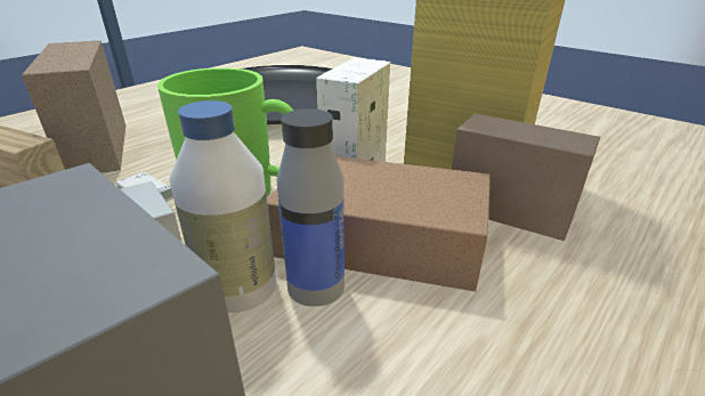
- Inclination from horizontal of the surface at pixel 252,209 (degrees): 90 deg
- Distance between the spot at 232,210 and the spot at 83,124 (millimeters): 293 mm
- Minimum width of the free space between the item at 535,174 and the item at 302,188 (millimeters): 144 mm
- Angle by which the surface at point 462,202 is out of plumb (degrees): 90 deg
